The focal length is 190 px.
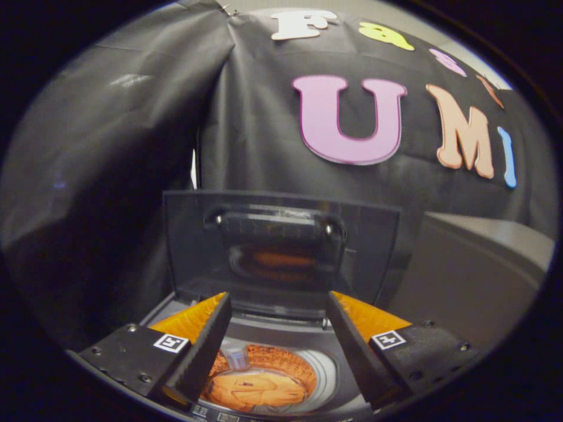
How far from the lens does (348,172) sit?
45.5cm

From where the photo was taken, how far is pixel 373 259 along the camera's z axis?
0.255 meters

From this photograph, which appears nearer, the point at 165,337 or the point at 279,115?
the point at 165,337

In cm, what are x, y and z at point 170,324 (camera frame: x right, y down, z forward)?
(-6.4, 7.4, 7.8)

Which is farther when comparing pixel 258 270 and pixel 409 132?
pixel 409 132

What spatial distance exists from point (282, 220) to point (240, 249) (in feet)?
0.275

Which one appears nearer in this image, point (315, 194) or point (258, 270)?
point (258, 270)

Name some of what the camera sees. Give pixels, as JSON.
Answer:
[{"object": "small toy washing machine", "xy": [278, 328]}, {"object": "grey box-like block", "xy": [477, 275]}]

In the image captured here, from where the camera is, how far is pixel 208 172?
47.1 centimetres

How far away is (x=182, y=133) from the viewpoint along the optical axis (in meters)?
0.370

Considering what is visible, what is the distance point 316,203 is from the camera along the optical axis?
243 millimetres

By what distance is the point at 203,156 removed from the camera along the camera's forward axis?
46.0cm

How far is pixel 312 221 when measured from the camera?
0.797 ft

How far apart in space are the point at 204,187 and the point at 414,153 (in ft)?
1.862

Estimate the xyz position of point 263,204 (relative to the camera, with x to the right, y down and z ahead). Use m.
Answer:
(-0.024, -0.010, 0.250)

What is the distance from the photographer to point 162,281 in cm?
36.1

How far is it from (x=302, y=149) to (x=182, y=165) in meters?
0.304

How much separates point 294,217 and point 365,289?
18.2 centimetres
